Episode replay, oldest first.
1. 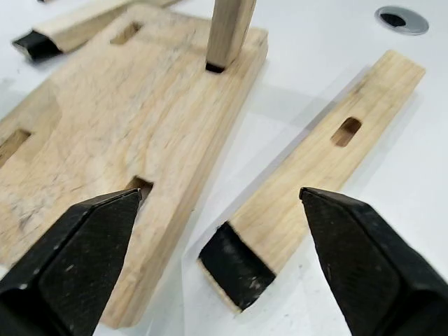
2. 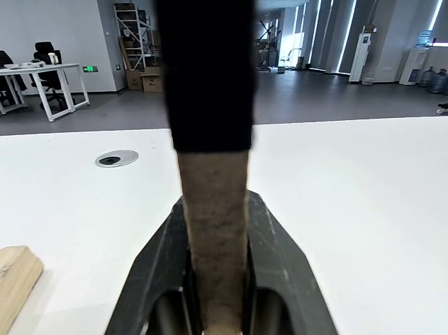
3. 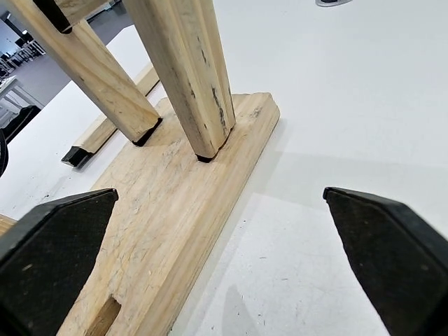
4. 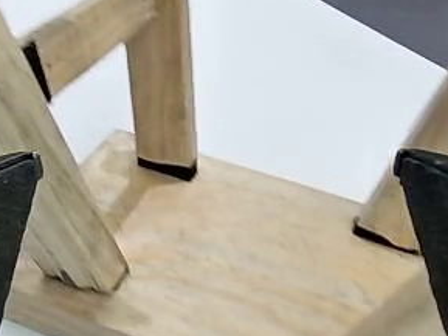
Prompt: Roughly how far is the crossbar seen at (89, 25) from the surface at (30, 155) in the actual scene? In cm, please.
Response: 9

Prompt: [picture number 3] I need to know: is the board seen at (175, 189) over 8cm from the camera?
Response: Yes.

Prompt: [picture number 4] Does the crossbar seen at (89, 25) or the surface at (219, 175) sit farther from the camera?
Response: surface at (219, 175)

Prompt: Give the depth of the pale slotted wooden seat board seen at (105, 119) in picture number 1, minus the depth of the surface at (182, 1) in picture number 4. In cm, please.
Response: -7

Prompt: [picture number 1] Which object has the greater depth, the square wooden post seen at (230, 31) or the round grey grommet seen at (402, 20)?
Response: round grey grommet

